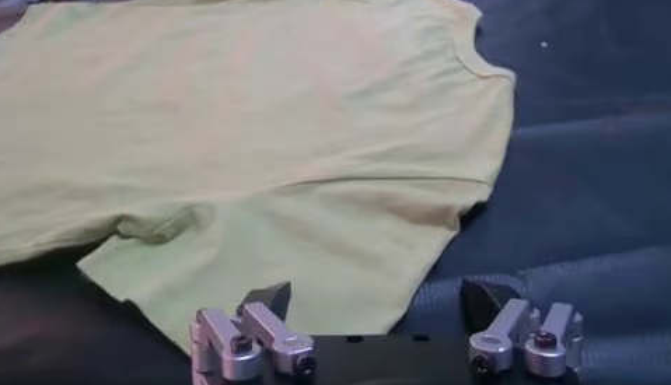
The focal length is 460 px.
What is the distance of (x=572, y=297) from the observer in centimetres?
22.3

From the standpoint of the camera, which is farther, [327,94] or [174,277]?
[327,94]

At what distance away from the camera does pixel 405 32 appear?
460 millimetres

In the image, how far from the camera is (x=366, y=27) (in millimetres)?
481

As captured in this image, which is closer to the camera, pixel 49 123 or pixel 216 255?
pixel 216 255

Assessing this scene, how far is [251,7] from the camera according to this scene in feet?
1.87

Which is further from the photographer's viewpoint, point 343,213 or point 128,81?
point 128,81

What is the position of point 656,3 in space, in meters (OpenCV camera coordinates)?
(0.333, -0.196, 0.456)

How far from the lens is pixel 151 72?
46.6 cm

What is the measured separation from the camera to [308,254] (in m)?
0.26

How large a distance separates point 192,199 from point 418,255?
15.2cm

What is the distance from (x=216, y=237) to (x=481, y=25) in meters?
0.35

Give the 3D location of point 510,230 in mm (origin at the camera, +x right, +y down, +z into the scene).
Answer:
(100, 22, 259)

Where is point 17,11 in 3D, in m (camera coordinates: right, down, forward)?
(-0.456, -0.260, 0.670)

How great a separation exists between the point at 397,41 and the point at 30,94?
364mm

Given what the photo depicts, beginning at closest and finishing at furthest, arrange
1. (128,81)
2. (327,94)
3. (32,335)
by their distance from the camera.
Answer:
(32,335) < (327,94) < (128,81)

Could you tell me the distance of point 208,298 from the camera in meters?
0.25

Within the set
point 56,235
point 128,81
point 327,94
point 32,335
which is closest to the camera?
point 32,335

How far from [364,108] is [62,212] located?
0.743 ft

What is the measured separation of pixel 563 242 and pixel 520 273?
3.4cm

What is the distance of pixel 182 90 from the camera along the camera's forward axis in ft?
1.40

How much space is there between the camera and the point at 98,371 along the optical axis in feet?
0.74

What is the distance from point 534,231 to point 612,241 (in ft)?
0.13
